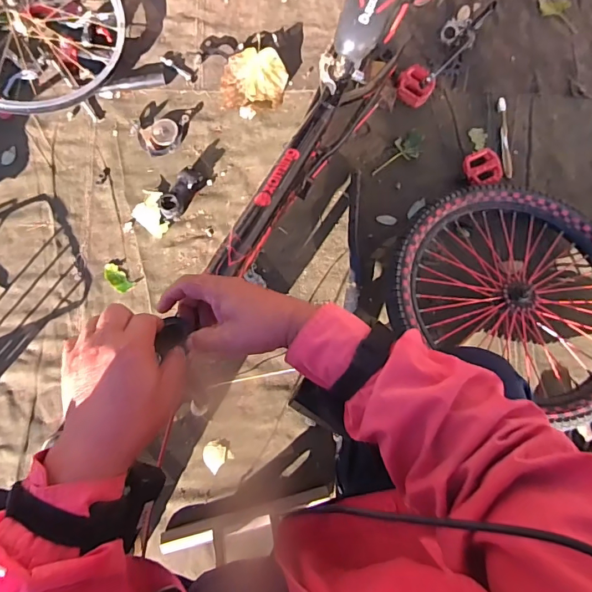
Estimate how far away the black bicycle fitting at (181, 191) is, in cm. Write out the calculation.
Edge pixels: (198, 171), (162, 217)
Real size: about 12.3 cm
Apparent size = sqrt((198 - 162)^2 + (217 - 171)^2) = 58 px
Focal length: about 440 px
Depth = focal length * real size / apparent size = 440 * 12.3 / 58 = 93.3 cm
